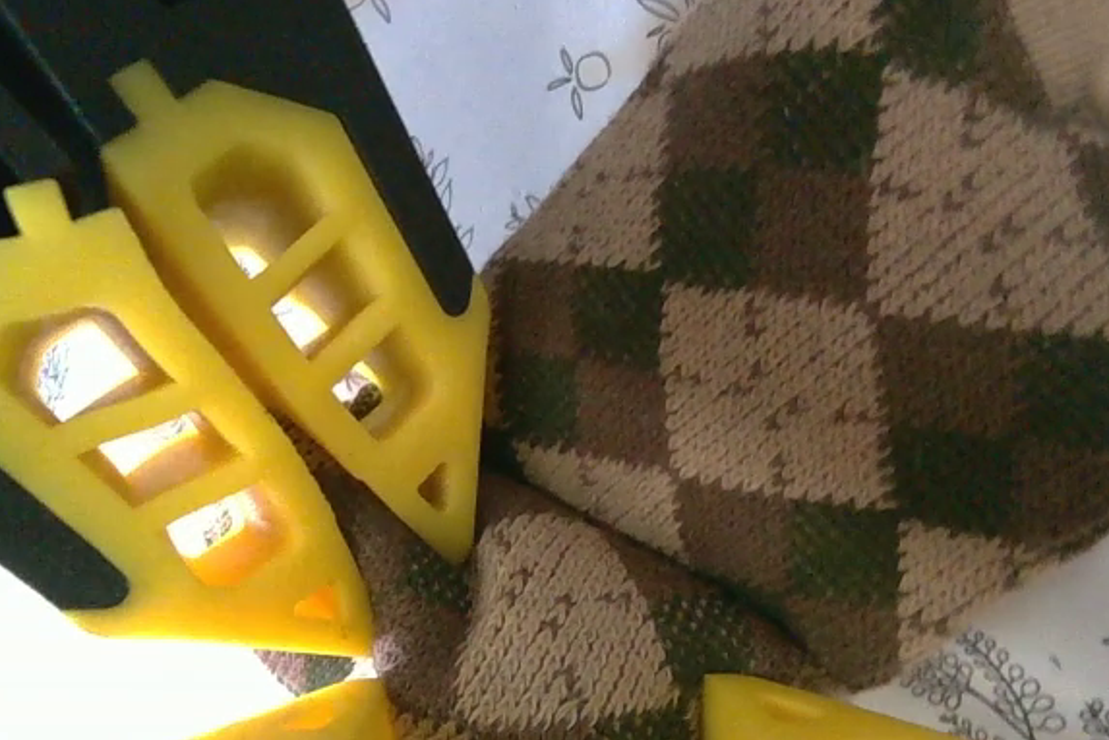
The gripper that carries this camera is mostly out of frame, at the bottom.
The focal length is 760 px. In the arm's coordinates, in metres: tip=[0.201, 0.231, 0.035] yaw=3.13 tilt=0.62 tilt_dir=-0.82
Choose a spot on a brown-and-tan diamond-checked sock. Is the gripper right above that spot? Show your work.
Brown-and-tan diamond-checked sock: pixel (825, 353)
Going straight down, the gripper lands at: (549, 709)
Gap right in the picture ≈ 0.033 m
Gap up in the picture ≈ 0.042 m
Picture right, in the arm's axes = (cos(yaw), sin(yaw)) = (cos(3.13), sin(3.13)) = (-1.000, 0.012)
Picture up, in the arm's axes = (-sin(yaw), cos(yaw)) = (-0.012, -1.000)
Move = gap right · picture right + gap up · picture up = 0.033 · (-1.000, 0.012) + 0.042 · (-0.012, -1.000) = (-0.034, -0.042) m
New position = tip + move = (0.201, 0.231) + (-0.034, -0.042) = (0.167, 0.189) m
Distance to move = √((-0.034)² + (-0.042)²) = 0.054 m
Lined up (within 0.02 m)? 0.054 ≥ 0.02, so no
